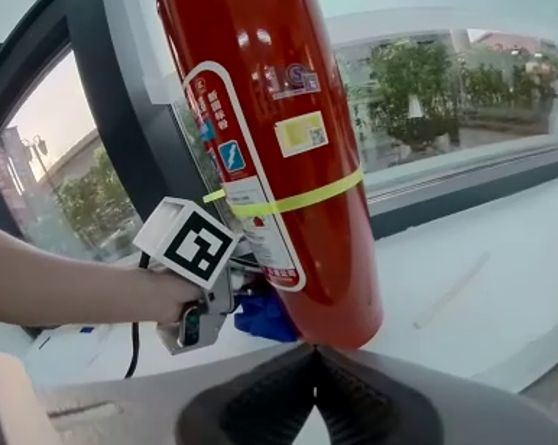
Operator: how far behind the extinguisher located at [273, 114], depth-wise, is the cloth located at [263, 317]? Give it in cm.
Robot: 15.1
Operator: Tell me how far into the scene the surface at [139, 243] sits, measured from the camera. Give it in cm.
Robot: 20.7
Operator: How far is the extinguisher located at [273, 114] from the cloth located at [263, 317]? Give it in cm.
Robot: 24.6
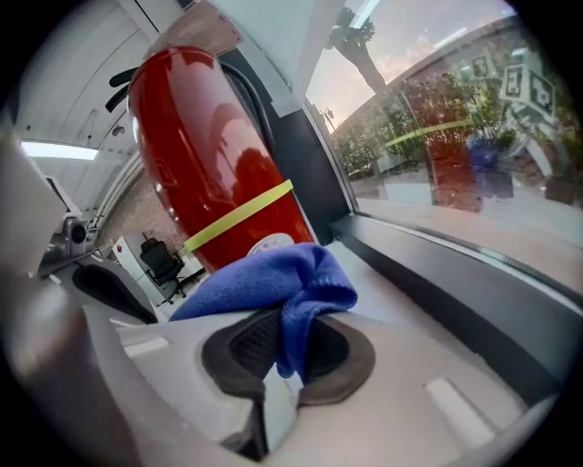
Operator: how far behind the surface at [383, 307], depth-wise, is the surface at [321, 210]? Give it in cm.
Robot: 19.3
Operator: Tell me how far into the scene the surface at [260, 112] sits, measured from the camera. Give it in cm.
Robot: 15.1
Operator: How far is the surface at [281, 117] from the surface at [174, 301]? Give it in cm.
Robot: 279.5
